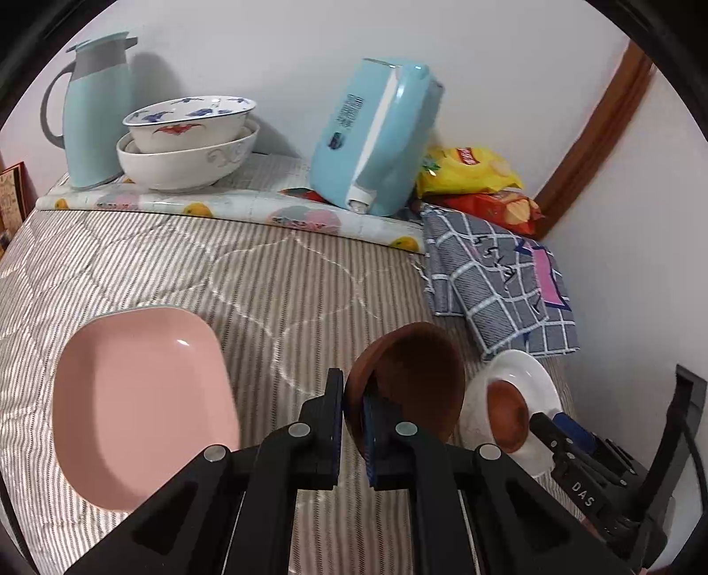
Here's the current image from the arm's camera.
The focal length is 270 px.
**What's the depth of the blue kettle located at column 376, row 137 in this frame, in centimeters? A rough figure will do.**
Depth: 22 centimeters.

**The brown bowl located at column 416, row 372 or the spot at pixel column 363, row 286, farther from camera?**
Farther: the spot at pixel column 363, row 286

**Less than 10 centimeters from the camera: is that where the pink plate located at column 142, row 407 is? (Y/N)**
N

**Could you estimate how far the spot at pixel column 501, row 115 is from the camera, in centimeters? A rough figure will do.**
Roughly 34 centimeters from the viewpoint.

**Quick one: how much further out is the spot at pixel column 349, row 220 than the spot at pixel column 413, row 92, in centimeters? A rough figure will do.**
The spot at pixel column 349, row 220 is farther by 11 centimeters.

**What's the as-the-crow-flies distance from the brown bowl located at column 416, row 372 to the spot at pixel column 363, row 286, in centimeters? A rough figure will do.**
Straight line: 16 centimeters.

